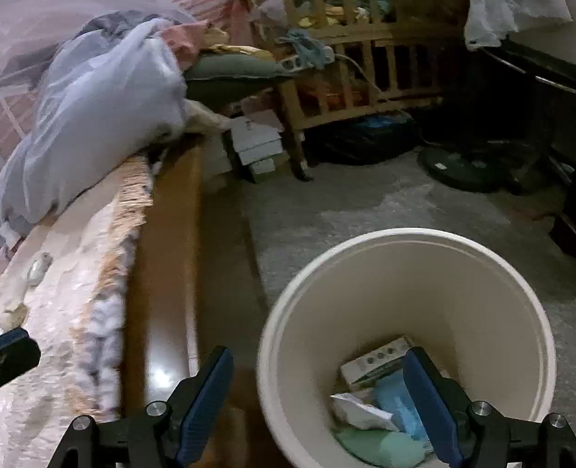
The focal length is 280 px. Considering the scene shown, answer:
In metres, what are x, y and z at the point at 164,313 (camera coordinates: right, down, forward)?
(-0.090, 0.053, 0.183)

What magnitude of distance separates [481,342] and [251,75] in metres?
0.518

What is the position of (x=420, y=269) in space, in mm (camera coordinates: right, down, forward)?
(151, 38, 297)

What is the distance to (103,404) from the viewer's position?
4.74 inches

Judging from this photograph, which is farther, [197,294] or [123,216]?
[123,216]

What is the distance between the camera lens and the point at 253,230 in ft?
3.042

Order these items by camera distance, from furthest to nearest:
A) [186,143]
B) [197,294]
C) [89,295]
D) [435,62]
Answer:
1. [435,62]
2. [186,143]
3. [89,295]
4. [197,294]

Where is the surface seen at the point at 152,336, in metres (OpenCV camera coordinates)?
(-0.095, 0.067, 0.170)

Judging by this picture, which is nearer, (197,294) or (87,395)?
(87,395)

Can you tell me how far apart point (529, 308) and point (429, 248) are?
0.125 metres

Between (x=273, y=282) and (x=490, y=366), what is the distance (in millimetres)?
583

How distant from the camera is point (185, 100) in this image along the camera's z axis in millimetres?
354

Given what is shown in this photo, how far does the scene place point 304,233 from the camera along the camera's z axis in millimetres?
860

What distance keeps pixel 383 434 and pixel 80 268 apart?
42.4 centimetres

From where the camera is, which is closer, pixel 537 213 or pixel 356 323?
pixel 356 323

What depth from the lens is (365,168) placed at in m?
1.029

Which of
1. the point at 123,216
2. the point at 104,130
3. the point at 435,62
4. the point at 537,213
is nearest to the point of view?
the point at 123,216

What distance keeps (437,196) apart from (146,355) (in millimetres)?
917

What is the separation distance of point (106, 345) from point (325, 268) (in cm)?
21.2

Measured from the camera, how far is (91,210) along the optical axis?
34.8 centimetres

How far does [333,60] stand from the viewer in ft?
2.528

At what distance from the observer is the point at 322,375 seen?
346 mm

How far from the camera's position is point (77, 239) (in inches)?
13.10
